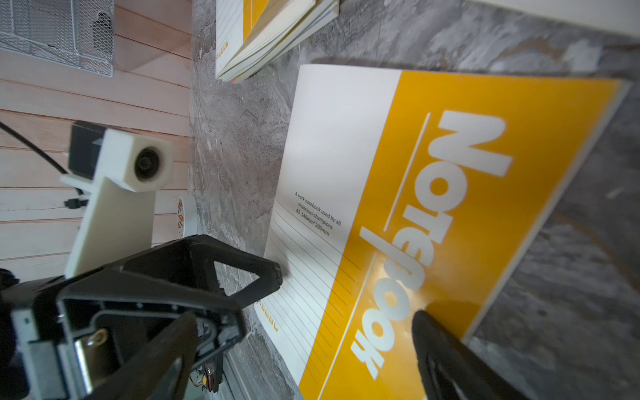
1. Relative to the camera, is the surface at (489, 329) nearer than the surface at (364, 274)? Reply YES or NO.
YES
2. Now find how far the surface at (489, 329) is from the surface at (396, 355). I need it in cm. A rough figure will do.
5
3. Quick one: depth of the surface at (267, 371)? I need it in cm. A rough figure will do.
21
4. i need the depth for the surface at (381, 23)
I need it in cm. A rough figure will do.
11
